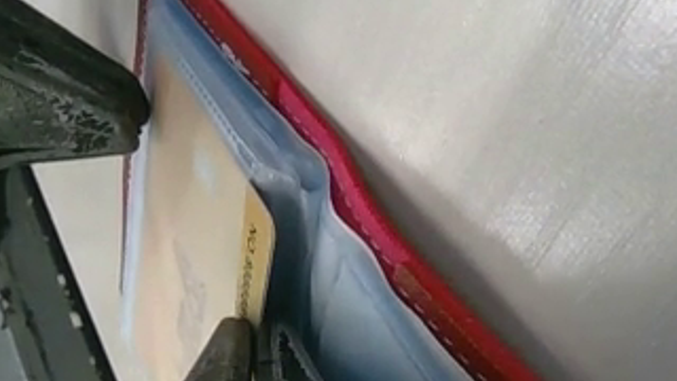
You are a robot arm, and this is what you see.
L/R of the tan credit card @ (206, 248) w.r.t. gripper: left
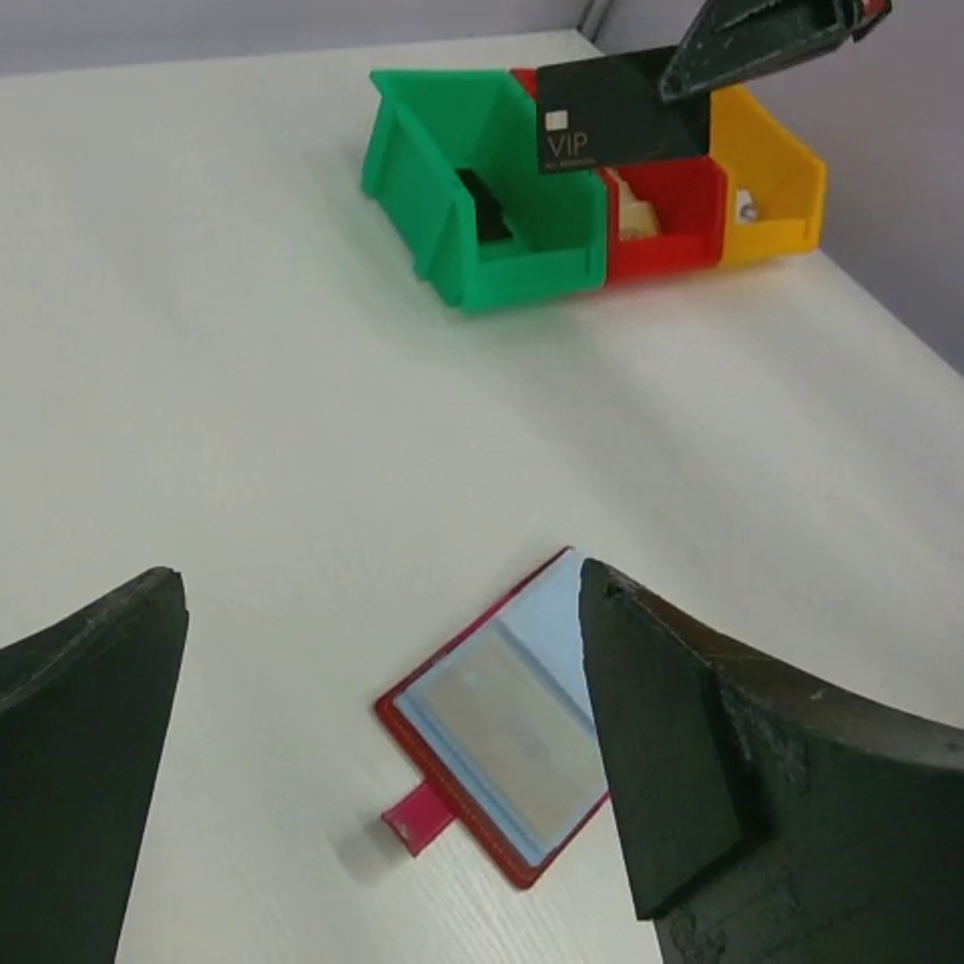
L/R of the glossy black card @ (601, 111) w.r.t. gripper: right
